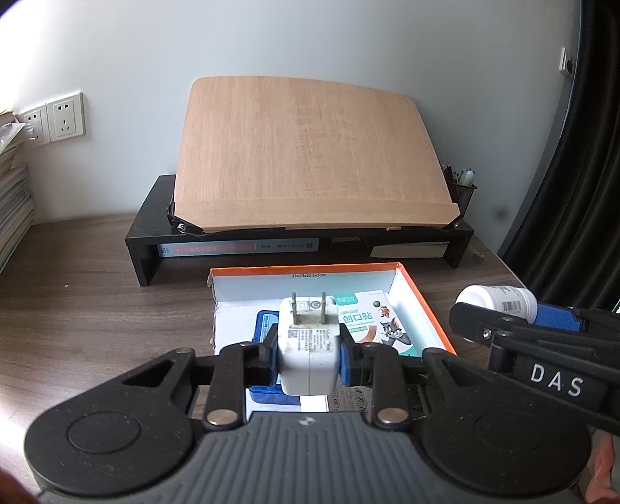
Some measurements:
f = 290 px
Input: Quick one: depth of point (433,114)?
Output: About 474 mm.
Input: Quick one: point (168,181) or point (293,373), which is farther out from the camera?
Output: Point (168,181).
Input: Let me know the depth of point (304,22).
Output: About 335 mm.
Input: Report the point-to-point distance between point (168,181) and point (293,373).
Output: About 398 mm.
